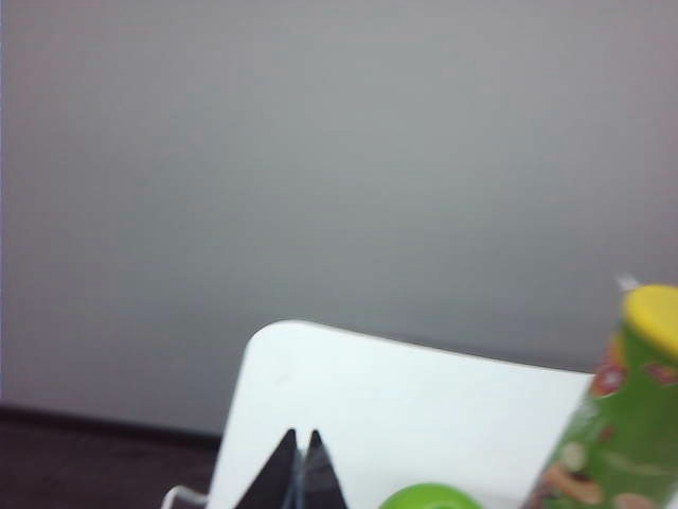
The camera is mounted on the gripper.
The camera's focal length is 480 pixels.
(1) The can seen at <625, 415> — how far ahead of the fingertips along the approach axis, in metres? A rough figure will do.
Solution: approximately 0.12m
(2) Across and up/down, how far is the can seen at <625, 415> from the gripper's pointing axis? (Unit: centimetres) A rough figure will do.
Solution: 15cm to the right, 12cm down
